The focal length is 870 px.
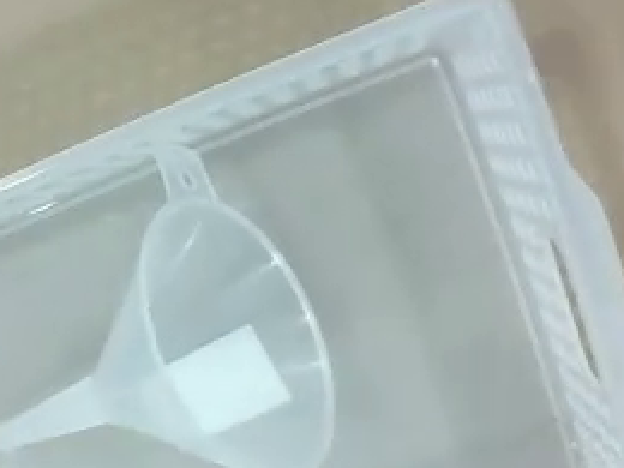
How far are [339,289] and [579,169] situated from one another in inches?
4.07

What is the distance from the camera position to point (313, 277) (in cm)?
32.9

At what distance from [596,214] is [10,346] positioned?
230 mm

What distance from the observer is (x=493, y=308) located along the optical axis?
0.330m

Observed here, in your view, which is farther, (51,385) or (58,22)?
(51,385)

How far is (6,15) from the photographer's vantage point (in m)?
0.314

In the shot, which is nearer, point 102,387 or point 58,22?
point 58,22

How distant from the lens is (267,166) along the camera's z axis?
32.3 centimetres

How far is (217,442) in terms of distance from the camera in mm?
340

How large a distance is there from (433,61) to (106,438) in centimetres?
19.7

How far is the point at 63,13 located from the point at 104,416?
6.36 inches

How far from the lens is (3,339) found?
1.099ft

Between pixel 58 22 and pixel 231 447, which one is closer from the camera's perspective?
pixel 58 22

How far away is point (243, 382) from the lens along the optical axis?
13.21 inches

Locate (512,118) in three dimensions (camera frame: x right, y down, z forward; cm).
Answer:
(6.2, -3.5, 26.0)

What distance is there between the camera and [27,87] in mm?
319

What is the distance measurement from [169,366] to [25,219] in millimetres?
81

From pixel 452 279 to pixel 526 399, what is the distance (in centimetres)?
5.9

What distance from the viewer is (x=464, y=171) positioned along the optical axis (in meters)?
0.322

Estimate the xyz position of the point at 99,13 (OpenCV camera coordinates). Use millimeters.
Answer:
(-79, -84, 314)

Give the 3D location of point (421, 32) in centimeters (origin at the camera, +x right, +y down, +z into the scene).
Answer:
(3.2, -5.9, 24.7)
